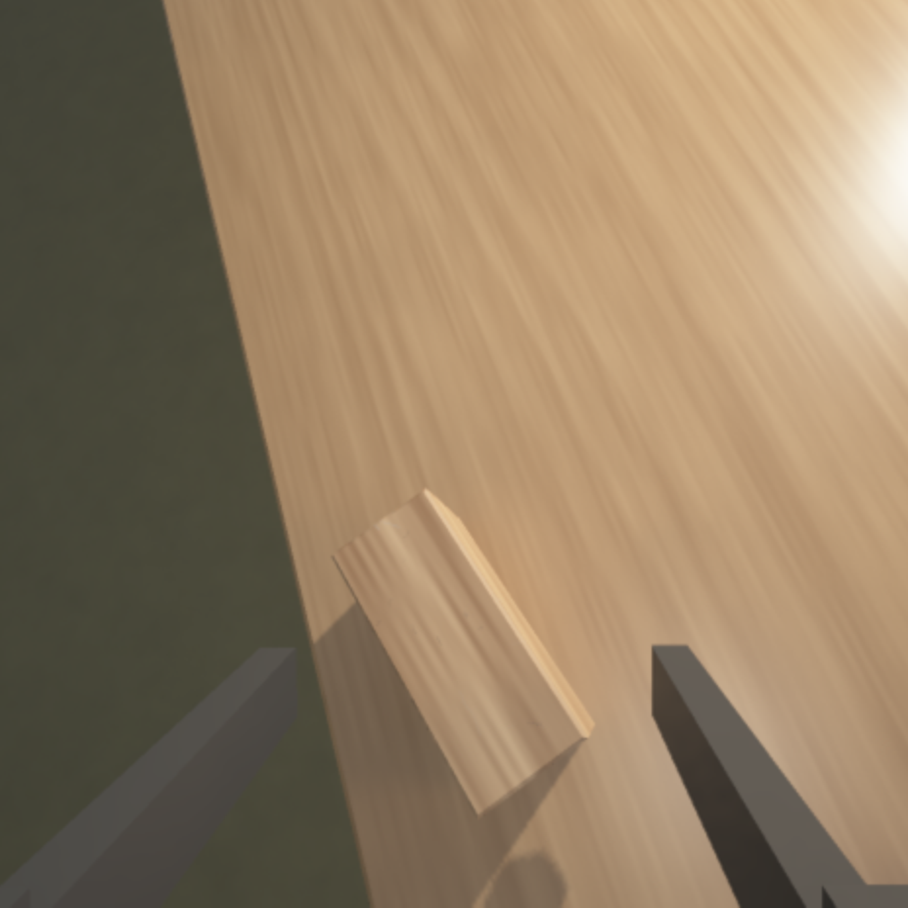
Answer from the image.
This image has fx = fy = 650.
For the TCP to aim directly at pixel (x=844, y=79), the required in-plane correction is 126 mm to the right and 179 mm up.
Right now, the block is 7 mm from the gripper tips.
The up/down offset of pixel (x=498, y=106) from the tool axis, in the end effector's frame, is 180 mm up.
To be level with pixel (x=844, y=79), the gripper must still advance 88 mm.
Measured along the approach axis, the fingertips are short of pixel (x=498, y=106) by 109 mm.
